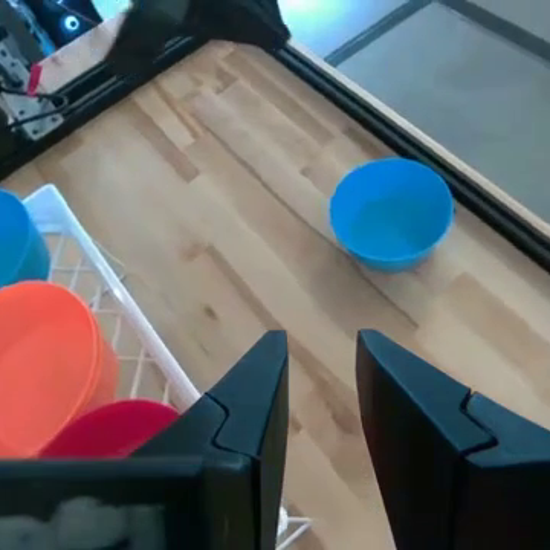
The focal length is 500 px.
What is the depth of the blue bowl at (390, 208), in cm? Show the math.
Physical size ≈ 11.3 cm
Edges: (347, 176), (434, 246)
Apparent size = √((434 − 347)² + (246 − 176)²) = 112 px
Distance from the camera = focal length × physical size / apparent size = 500 × 11.3 / 112 = 50.4 cm
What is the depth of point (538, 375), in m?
0.430
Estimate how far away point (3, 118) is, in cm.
64.5
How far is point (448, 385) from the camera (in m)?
0.078
